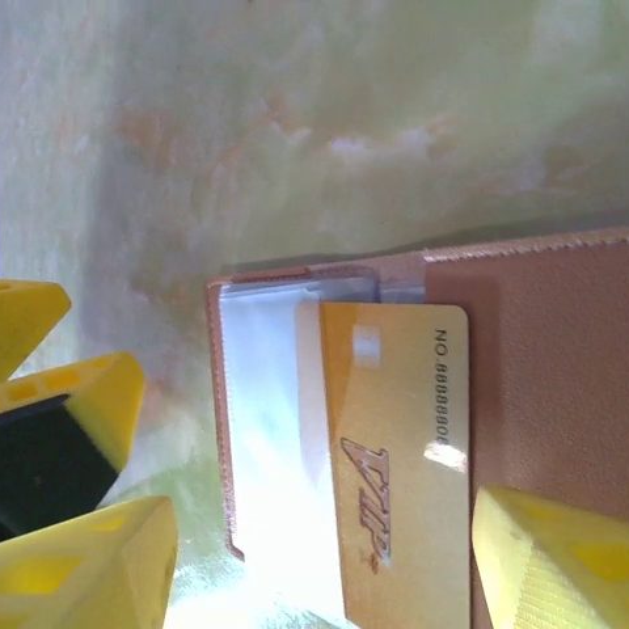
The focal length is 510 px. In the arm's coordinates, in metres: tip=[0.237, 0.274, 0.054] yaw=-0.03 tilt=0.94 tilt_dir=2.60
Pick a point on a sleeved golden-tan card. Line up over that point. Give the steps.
Sleeved golden-tan card: at (393, 400)
Spot straight below the gripper: (442, 471)
Gap right in the picture ≈ -0.012 m
Gap up in the picture ≈ 0.015 m
Picture right, in the arm's axes = (cos(yaw), sin(yaw)) = (cos(-0.03), sin(-0.03)) = (1.000, -0.030)
Picture up, in the arm's axes = (-sin(yaw), cos(yaw)) = (0.030, 1.000)
Move = gap right * picture right + gap up * picture up = -0.012 * (1.000, -0.030) + 0.015 * (0.030, 1.000) = (-0.012, 0.015) m
Goal = tip + move = (0.237, 0.274) + (-0.012, 0.015) = (0.225, 0.289) m
Length of the move = sqrt((-0.012)^2 + 0.015^2) = 0.019 m
Lined up to begin with (within 0.02 m)? 0.019 < 0.02, so yes
